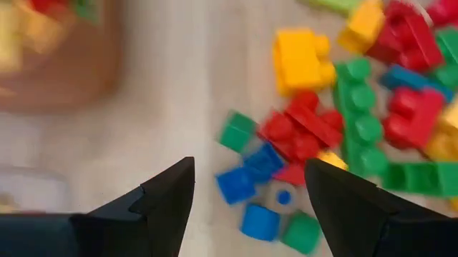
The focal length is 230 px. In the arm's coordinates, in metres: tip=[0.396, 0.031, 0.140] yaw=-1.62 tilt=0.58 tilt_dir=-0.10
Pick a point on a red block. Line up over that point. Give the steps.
Red block: pixel (413, 106)
Where the gripper would land: (237, 178)
Error right in the picture ≈ 0.184 m
Error up in the picture ≈ 0.074 m
Picture right, in the arm's axes = (cos(yaw), sin(yaw)) = (cos(-1.62), sin(-1.62)) = (-0.049, -0.999)
Picture up, in the arm's axes = (-sin(yaw), cos(yaw)) = (0.999, -0.049)
Move = error right * picture right + error up * picture up = 0.184 * (-0.049, -0.999) + 0.074 * (0.999, -0.049) = (0.065, -0.187) m
Target = tip + move = (0.396, 0.031) + (0.065, -0.187) = (0.461, -0.156) m
Distance to move = sqrt(0.065^2 + (-0.187)^2) = 0.198 m
Lined up before the move (within 0.02 m)? 0.198 >= 0.02, so no
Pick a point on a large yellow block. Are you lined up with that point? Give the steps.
Large yellow block: pixel (304, 68)
Where the gripper would land: (237, 178)
Error right in the picture ≈ 0.069 m
Error up in the picture ≈ 0.112 m
Picture right, in the arm's axes = (cos(yaw), sin(yaw)) = (cos(-1.62), sin(-1.62)) = (-0.049, -0.999)
Picture up, in the arm's axes = (-sin(yaw), cos(yaw)) = (0.999, -0.049)
Move = error right * picture right + error up * picture up = 0.069 * (-0.049, -0.999) + 0.112 * (0.999, -0.049) = (0.109, -0.074) m
Target = tip + move = (0.396, 0.031) + (0.109, -0.074) = (0.505, -0.043) m
Distance to move = sqrt(0.109^2 + (-0.074)^2) = 0.132 m
Lined up (within 0.02 m)? 0.132 >= 0.02, so no
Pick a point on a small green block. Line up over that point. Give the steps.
Small green block: pixel (301, 235)
Where the gripper would land: (237, 178)
Error right in the picture ≈ 0.061 m
Error up in the picture ≈ -0.054 m
Picture right, in the arm's axes = (cos(yaw), sin(yaw)) = (cos(-1.62), sin(-1.62)) = (-0.049, -0.999)
Picture up, in the arm's axes = (-sin(yaw), cos(yaw)) = (0.999, -0.049)
Move = error right * picture right + error up * picture up = 0.061 * (-0.049, -0.999) + (-0.054) * (0.999, -0.049) = (-0.057, -0.058) m
Target = tip + move = (0.396, 0.031) + (-0.057, -0.058) = (0.339, -0.027) m
Distance to move = sqrt((-0.057)^2 + (-0.058)^2) = 0.081 m
Lined up before the move (within 0.02 m)? 0.081 >= 0.02, so no
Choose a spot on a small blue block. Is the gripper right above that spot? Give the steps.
Small blue block: pixel (260, 228)
Where the gripper would land: (237, 178)
Error right in the picture ≈ 0.021 m
Error up in the picture ≈ -0.046 m
Picture right, in the arm's axes = (cos(yaw), sin(yaw)) = (cos(-1.62), sin(-1.62)) = (-0.049, -0.999)
Picture up, in the arm's axes = (-sin(yaw), cos(yaw)) = (0.999, -0.049)
Move = error right * picture right + error up * picture up = 0.021 * (-0.049, -0.999) + (-0.046) * (0.999, -0.049) = (-0.047, -0.019) m
Target = tip + move = (0.396, 0.031) + (-0.047, -0.019) = (0.349, 0.012) m
Distance to move = sqrt((-0.047)^2 + (-0.019)^2) = 0.051 m
Lined up (within 0.02 m)? 0.051 >= 0.02, so no
